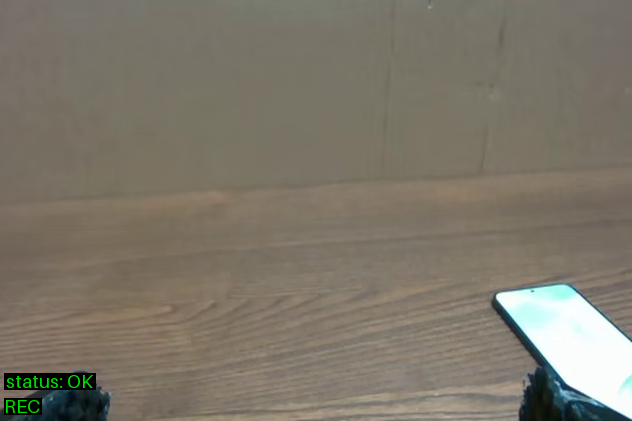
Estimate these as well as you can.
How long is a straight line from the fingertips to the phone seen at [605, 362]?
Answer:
Around 30.4 cm, I'd say.
